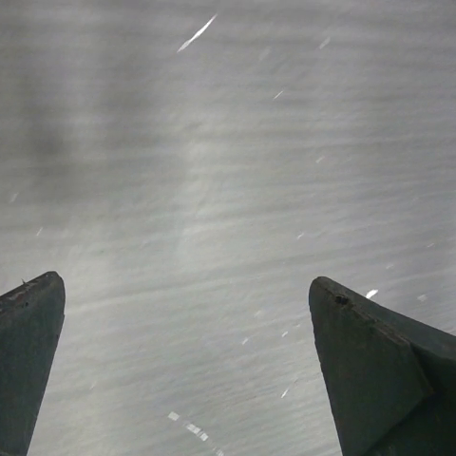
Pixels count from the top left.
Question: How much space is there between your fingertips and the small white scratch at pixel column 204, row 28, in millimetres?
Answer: 142 millimetres.

